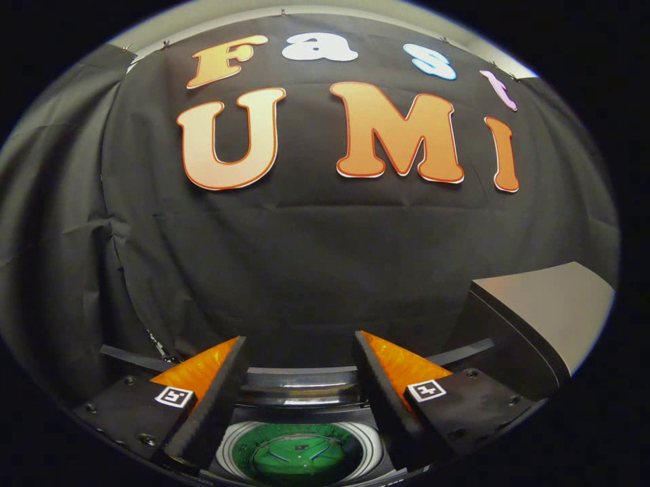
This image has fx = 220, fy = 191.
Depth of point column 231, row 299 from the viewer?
Approx. 60 centimeters.
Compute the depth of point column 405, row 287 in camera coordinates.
Approx. 59 centimeters.
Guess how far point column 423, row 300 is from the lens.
Approx. 61 centimeters.
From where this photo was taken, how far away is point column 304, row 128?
Approx. 47 centimeters.
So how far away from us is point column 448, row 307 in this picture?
Approx. 62 centimeters.
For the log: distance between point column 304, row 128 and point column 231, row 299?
Approx. 60 centimeters.
